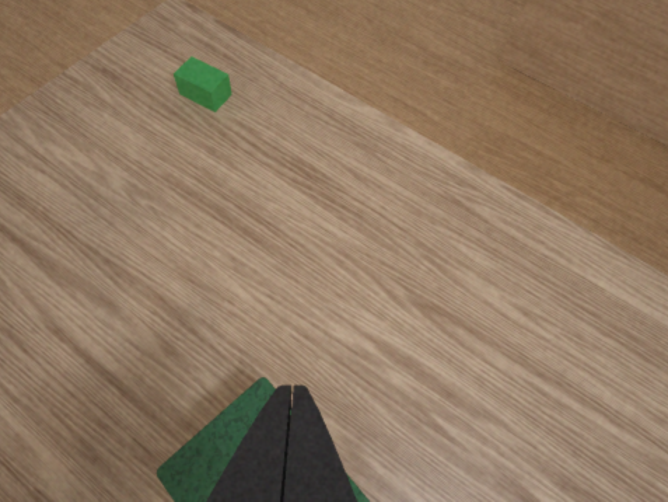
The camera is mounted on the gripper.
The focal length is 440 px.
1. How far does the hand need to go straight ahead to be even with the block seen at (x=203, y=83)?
28.4 centimetres
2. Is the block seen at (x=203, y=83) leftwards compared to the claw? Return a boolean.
true
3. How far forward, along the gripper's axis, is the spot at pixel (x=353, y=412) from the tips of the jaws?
7.8 centimetres
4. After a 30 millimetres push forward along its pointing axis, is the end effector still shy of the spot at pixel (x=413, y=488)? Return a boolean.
true
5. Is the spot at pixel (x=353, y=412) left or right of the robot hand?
right
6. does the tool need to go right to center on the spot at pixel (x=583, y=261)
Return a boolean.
true
